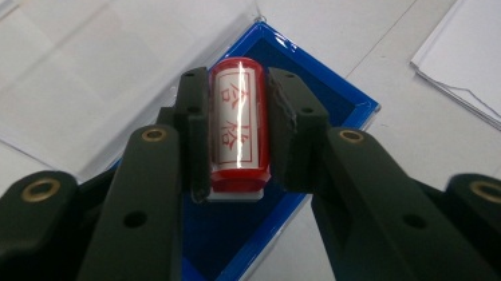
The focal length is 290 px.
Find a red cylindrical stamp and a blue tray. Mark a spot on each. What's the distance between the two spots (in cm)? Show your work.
Red cylindrical stamp: pixel (239, 122), depth ≈ 10.2 cm
Blue tray: pixel (229, 229), depth ≈ 13.9 cm
Difference in the image plane ≈ 5.2 cm
Depth difference = 13.9 − 10.2 = 3.7 cm
Total distance = √(difference in the image plane² + depth difference²) = √(5.2² + 3.7²) = 6.4 cm
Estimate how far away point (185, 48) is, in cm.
18.8
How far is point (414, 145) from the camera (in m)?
0.16
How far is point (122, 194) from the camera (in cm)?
5.9
